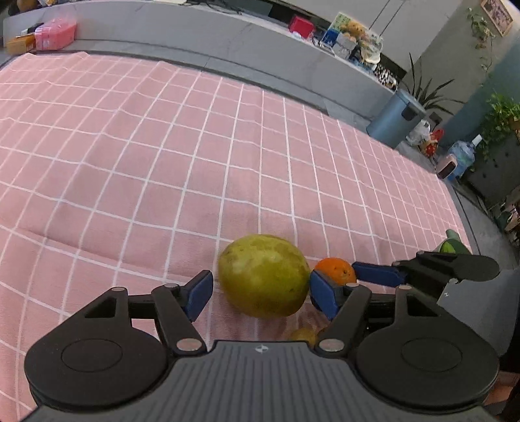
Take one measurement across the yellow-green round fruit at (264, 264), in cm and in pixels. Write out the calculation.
True span ≈ 5.7 cm
Edge pixels: (264, 234), (264, 317)
Span in pixels = 317 − 234 = 83 px
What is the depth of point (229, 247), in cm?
16.8
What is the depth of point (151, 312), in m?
0.087
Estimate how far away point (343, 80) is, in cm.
136.5
